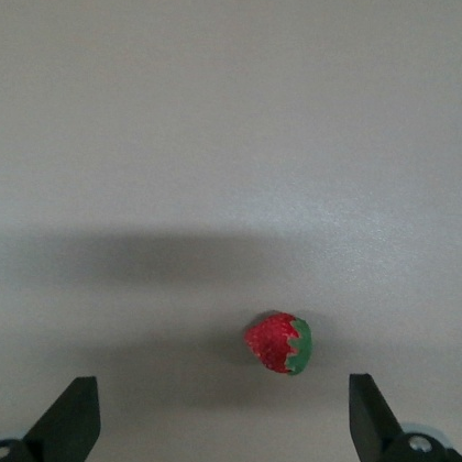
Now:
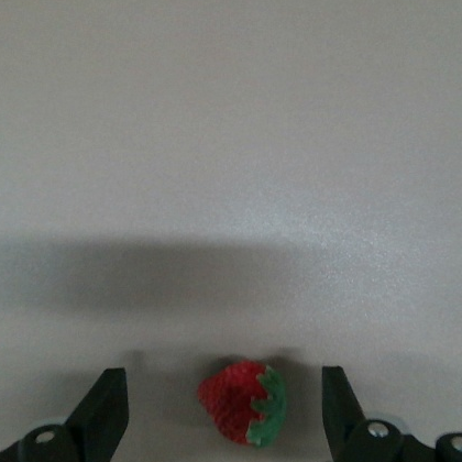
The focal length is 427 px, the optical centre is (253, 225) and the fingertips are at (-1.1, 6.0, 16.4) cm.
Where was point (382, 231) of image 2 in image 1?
[382, 211]
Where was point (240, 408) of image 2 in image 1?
[279, 345]
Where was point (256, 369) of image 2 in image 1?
[289, 318]
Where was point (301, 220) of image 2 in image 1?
[319, 205]
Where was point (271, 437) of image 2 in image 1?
[303, 364]
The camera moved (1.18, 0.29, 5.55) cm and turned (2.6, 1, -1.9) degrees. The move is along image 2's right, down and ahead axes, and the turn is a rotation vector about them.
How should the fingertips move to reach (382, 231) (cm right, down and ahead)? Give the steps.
In image 1: (382, 211)
Lens distortion: small
Without the rotation = (382, 211) rotated by (-2.6, -1, 1.9) degrees = (374, 235)
Shift in x = 374 − 382 = -8 px, too small to triangulate
Estimated depth ≈ 19.5 cm
Right of the camera = (x − centre x) × depth / focal length = (382 − 253) × 19.5 / 427 = 5.9 cm
Down from the camera = (y − centre y) × depth / focal length = (231 − 225) × 19.5 / 427 = 0.3 cm
Offset = (right, down, depth) − fingertips = (5.9, 0.3, 19.5) − (-1.1, 6.0, 16.4) = (7.0, -5.7, 3.1) cm
Would the fingertips close on that exact spot? no
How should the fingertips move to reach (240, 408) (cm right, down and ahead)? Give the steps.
In image 1: (279, 345)
Lens distortion: small
Without the rotation = (279, 345) rotated by (-2.6, -1, 1.9) degrees = (267, 367)
Shift in y = 367 − 408 = -41 px
Pixels from centre = 367 − 225 = 142 px
Depth = (focal length × move down − pixels from centre × move ahead) / shift = (427 × 0.29 − 142 × 5.55) / (-41) = (123.83 − 788.1) / (-41) = -664.27 / (-41) = 16.2 cm
Right of the camera = (x − centre x) × depth / focal length = (240 − 253) × 16.2 / 427 = -0.5 cm
Down from the camera = (y − centre y) × depth / focal length = (408 − 225) × 16.2 / 427 = 6.9 cm
Offset = (right, down, depth) − fingertips = (-0.5, 6.9, 16.2) − (-1.1, 6.0, 16.4) = (0.6, 0.9, -0.2) cm
Would the fingertips close on that exact spot? maybe
